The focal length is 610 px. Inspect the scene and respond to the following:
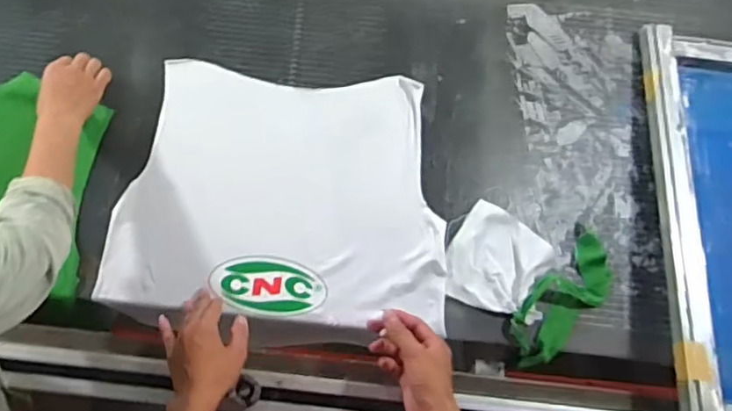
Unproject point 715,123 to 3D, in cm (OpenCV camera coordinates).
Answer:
(49.5, -11.7, 95.7)

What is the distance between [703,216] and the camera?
90.1 cm

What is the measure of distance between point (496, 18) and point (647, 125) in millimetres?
270

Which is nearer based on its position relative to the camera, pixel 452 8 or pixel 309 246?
pixel 309 246

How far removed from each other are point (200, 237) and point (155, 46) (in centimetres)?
30.4

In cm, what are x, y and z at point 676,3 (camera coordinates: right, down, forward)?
(48.3, -32.0, 104.7)

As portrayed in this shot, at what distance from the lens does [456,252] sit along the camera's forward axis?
0.850 m

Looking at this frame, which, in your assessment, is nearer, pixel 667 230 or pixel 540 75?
pixel 667 230

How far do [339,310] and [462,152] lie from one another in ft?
0.963

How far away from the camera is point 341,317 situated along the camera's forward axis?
79.0 centimetres

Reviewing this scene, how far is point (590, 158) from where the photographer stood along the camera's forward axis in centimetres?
92.9

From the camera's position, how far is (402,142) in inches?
34.79

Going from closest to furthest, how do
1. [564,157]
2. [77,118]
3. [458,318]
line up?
[77,118]
[458,318]
[564,157]

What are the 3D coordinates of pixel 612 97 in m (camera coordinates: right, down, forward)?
(0.360, -0.160, 0.971)

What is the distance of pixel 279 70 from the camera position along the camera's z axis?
89.3 cm

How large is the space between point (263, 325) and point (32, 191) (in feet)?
1.066

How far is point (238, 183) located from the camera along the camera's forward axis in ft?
2.721

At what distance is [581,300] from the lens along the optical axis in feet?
2.836

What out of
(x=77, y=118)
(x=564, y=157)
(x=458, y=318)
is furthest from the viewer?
(x=564, y=157)

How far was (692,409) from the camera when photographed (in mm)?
781

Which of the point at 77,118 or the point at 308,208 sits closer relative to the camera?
the point at 77,118

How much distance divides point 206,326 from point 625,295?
562 mm

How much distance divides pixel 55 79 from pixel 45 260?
0.286m
